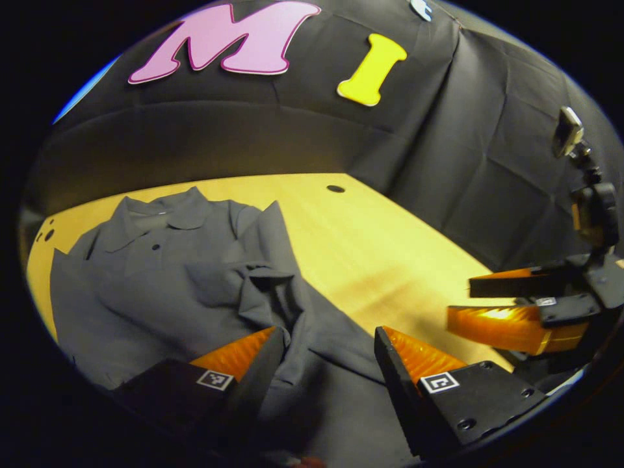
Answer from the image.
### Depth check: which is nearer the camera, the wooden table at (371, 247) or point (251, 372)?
point (251, 372)

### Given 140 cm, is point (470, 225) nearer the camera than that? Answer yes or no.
yes

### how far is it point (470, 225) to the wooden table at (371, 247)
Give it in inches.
20.1

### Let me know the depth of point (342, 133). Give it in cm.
56.1

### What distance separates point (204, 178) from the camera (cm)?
49.7

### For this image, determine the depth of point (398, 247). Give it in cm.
42.1

